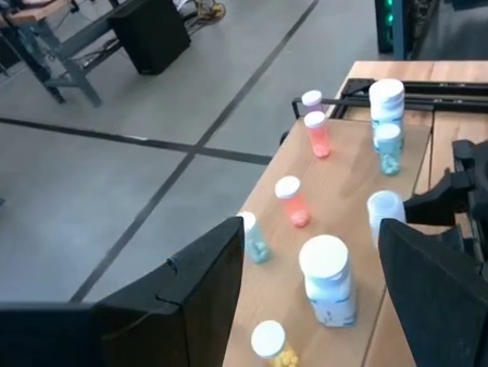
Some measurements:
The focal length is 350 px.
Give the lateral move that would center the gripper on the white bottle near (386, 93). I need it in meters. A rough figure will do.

right by 0.10 m

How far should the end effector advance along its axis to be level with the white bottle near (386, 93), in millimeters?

around 311 mm

